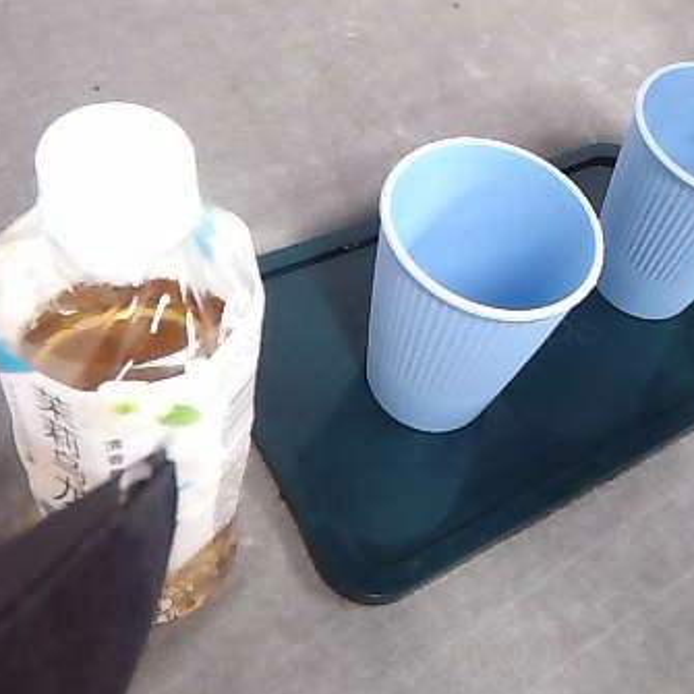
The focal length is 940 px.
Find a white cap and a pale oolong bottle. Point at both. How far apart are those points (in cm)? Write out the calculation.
White cap: at (119, 179), depth ≈ 19.1 cm
Pale oolong bottle: at (123, 288), depth ≈ 20.4 cm
Gap across the image ≈ 2.3 cm
Depth gap = 20.4 - 19.1 = 1.3 cm
Total distance = √(gap across the image² + depth gap²) = √(2.3² + 1.3²) = 2.6 cm
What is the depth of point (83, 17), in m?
0.510
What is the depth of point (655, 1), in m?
0.649
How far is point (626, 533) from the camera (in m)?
0.400
